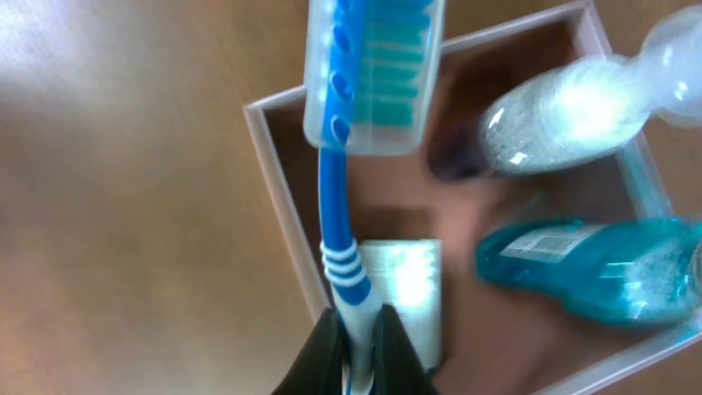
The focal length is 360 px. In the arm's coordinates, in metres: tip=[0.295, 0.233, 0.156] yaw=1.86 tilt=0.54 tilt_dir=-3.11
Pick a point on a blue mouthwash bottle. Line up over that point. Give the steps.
Blue mouthwash bottle: at (618, 269)
Spot straight below the gripper: (313, 264)
Gap right in the picture ≈ 0.121 m
Gap up in the picture ≈ 0.010 m
Picture right, in the arm's axes = (cos(yaw), sin(yaw)) = (cos(1.86), sin(1.86)) = (-0.285, 0.958)
Picture up, in the arm's axes = (-sin(yaw), cos(yaw)) = (-0.958, -0.285)
Move = gap right × picture right + gap up × picture up = 0.121 × (-0.285, 0.958) + 0.010 × (-0.958, -0.285) = (-0.044, 0.113) m
Target = tip + move = (0.295, 0.233) + (-0.044, 0.113) = (0.251, 0.346) m
Length of the move = √((-0.044)² + 0.113²) = 0.121 m
Lined up already (within 0.02 m)? 0.121 ≥ 0.02, so no
